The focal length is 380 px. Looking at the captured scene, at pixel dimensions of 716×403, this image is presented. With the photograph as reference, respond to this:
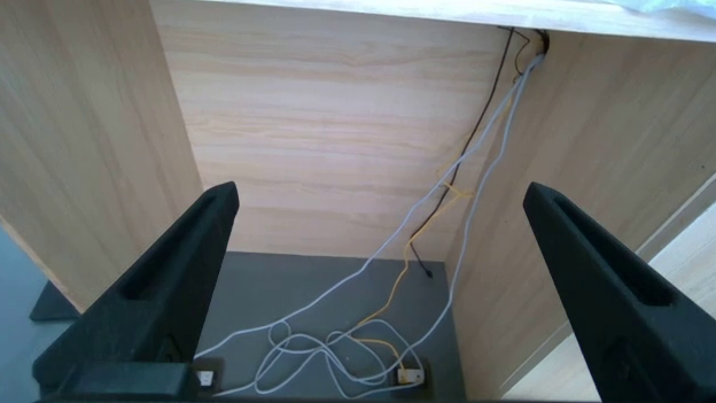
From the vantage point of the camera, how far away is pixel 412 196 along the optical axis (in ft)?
3.382

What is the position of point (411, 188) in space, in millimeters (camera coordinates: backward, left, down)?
(-1014, -139, -31)

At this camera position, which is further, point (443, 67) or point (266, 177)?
point (266, 177)

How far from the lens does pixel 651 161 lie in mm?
470

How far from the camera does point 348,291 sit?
1.132 m

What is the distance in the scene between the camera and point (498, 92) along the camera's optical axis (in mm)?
802

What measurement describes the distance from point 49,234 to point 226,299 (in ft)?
2.080

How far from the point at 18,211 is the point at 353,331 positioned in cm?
79.2

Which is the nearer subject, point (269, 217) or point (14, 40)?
point (14, 40)

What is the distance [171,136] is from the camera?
823 mm

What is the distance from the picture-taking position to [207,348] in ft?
3.272

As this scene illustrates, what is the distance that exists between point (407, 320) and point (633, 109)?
0.771 metres

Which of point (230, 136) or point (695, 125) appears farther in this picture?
point (230, 136)

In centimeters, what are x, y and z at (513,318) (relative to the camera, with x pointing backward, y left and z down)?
(-76.9, -30.9, 23.4)

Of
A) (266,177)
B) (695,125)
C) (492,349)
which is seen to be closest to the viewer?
(695,125)

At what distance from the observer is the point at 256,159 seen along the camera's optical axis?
95.3cm

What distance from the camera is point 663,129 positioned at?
456 millimetres

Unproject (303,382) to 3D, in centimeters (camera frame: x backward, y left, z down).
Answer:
(-96.7, 13.7, 45.6)

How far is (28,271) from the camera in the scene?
1.054 metres

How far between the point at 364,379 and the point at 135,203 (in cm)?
67.4

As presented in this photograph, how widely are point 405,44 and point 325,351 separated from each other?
2.511 feet

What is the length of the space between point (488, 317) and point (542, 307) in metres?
0.222

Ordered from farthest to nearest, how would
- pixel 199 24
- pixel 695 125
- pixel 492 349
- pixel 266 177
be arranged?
pixel 266 177, pixel 492 349, pixel 199 24, pixel 695 125
